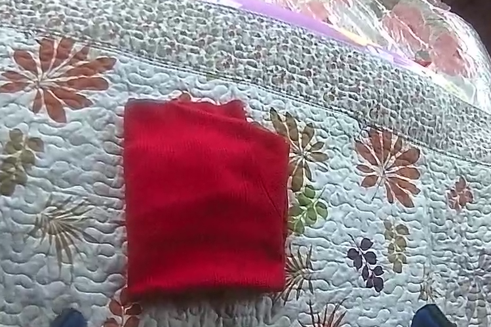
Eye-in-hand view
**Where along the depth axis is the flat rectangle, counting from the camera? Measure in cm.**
53.5

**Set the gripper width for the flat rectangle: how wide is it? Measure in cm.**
23.3

